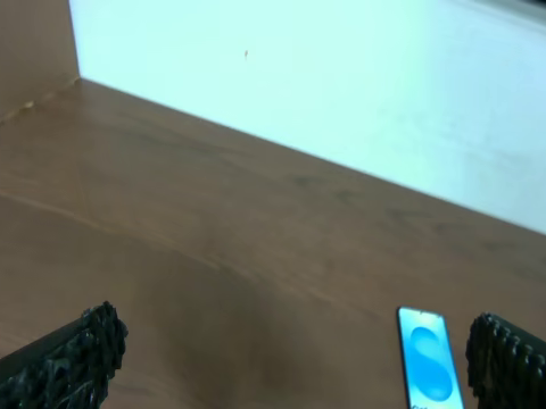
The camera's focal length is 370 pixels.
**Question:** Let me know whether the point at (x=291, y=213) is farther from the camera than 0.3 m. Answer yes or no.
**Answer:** Yes

